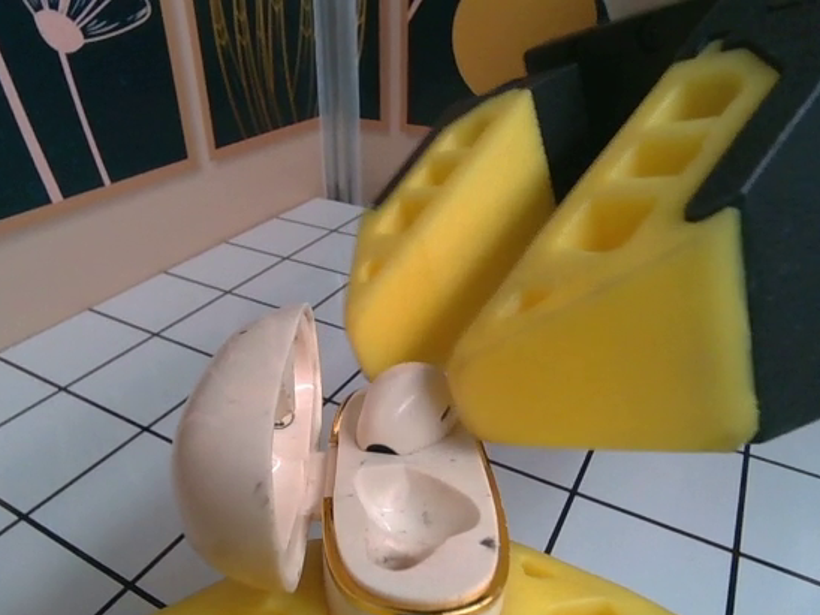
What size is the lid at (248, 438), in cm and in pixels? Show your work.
Actual size ~ 3.4 cm
Edges: (248, 328), (248, 584)
Size in pixels = 584 - 328 = 256 px
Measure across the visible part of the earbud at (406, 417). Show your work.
Actual size ~ 1.4 cm
Edges: (406, 364), (406, 454)
Size in pixels = 454 - 364 = 90 px
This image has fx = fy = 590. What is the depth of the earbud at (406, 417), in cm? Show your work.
Depth = focal length * actual size / size in pixels = 590 * 1.4 / 90 = 9.2 cm
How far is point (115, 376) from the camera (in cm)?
50.4
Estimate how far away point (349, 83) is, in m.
0.824
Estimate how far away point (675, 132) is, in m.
0.080
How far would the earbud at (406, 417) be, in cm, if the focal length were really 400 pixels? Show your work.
Depth = focal length * actual size / size in pixels = 400 * 1.4 / 90 = 6.2 cm
